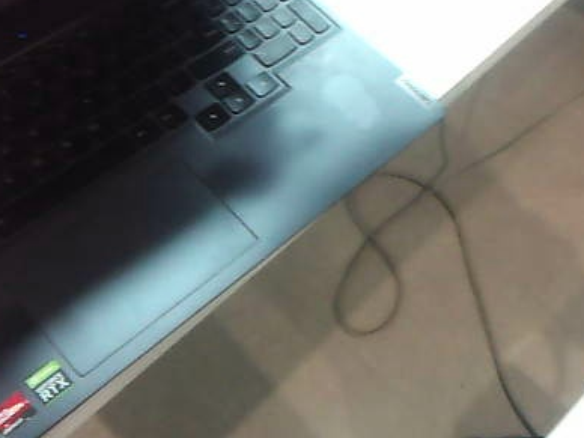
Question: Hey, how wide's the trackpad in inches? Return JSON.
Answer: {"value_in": 4.6}

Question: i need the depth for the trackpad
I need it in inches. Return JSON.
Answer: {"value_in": 15.5}

